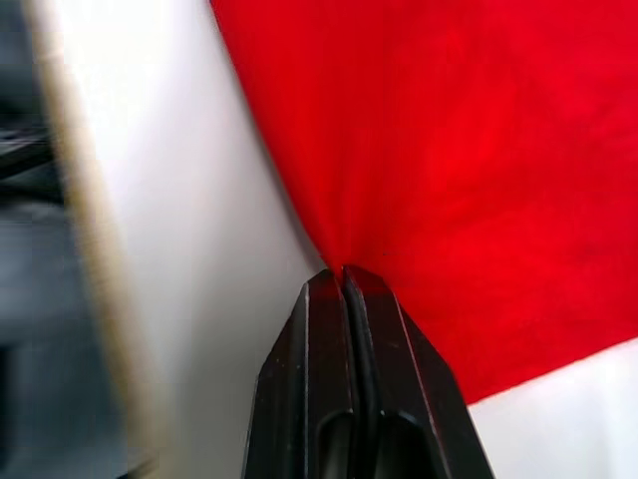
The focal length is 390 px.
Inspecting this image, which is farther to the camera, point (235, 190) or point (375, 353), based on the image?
point (235, 190)

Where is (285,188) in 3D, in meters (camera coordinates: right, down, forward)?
(-0.009, -0.012, 0.101)

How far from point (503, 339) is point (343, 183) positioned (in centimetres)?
6.0

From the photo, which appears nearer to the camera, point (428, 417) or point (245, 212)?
point (428, 417)

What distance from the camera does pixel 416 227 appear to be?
0.104 m

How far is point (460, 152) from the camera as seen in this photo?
0.372ft

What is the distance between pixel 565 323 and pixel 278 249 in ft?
0.270

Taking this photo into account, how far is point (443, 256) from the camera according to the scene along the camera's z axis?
0.104 metres

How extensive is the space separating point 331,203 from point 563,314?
0.240ft

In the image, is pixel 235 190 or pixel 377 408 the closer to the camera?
pixel 377 408

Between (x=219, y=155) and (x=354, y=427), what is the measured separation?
76mm

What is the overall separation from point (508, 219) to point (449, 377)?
0.223 feet

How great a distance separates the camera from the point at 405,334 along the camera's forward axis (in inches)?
2.61

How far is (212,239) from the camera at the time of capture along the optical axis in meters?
0.099

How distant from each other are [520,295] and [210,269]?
0.275 ft

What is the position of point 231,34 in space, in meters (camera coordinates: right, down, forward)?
(-0.025, -0.058, 0.112)

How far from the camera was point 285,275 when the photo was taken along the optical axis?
0.100 meters

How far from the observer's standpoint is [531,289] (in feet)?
0.356

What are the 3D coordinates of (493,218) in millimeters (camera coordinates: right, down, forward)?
(50, -5, 111)

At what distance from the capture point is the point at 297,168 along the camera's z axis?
0.098 meters

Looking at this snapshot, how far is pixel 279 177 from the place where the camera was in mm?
102
